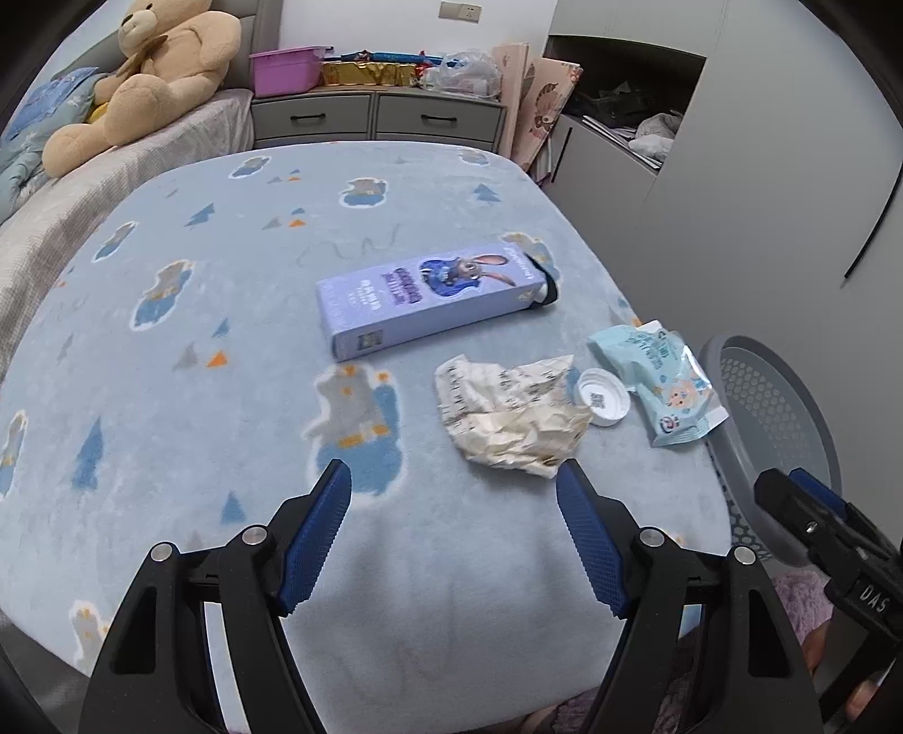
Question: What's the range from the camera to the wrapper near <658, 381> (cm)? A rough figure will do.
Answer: 21 cm

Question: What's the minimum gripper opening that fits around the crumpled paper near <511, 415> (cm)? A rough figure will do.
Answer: 5 cm

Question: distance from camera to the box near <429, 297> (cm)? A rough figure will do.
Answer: 21 cm

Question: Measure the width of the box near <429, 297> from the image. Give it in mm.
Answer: 51 mm

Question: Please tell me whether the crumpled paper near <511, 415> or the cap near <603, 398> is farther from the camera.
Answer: the cap

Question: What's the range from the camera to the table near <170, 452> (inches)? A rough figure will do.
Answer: 6 in

